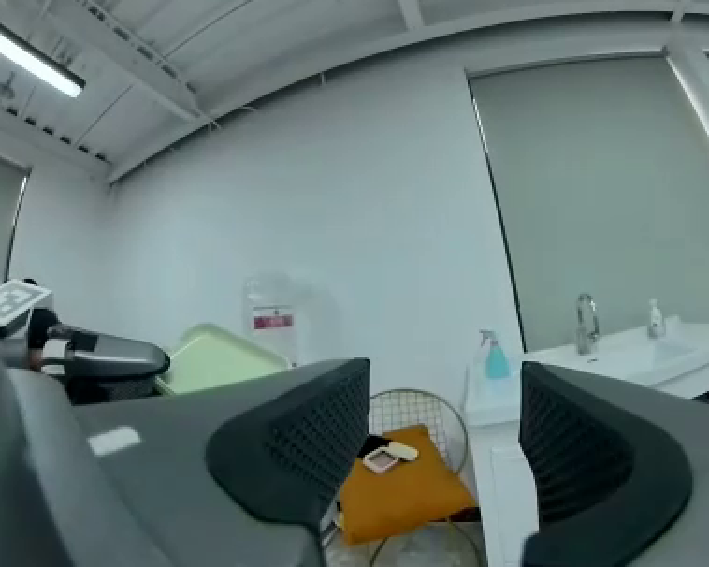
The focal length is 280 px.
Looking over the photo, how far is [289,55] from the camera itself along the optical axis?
5.367ft

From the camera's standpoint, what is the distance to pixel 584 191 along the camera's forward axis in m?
1.060

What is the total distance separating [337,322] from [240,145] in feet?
5.057

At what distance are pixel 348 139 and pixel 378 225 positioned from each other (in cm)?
59.7

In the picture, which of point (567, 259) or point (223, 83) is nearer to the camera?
point (567, 259)

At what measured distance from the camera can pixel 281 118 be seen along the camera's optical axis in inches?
73.19

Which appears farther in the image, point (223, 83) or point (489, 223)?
point (223, 83)

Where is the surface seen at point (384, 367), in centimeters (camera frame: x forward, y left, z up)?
(134.5, -12.9, -39.8)

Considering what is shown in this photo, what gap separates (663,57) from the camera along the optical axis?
73.7cm

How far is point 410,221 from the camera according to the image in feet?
4.395

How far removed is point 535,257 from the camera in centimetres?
117.2

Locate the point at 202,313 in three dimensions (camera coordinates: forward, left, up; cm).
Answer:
(196.8, 103.2, -22.0)

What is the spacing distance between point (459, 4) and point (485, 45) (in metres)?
0.306

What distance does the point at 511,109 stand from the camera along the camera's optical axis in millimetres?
1258

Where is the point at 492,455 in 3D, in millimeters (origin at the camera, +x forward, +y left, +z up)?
(694, -352, -506)

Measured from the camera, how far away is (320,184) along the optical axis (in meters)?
1.616

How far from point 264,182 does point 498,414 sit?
1.812 metres

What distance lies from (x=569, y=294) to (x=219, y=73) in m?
2.753

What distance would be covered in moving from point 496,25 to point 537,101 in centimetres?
62.8

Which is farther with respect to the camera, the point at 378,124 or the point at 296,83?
the point at 296,83

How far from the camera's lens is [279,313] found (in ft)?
4.689
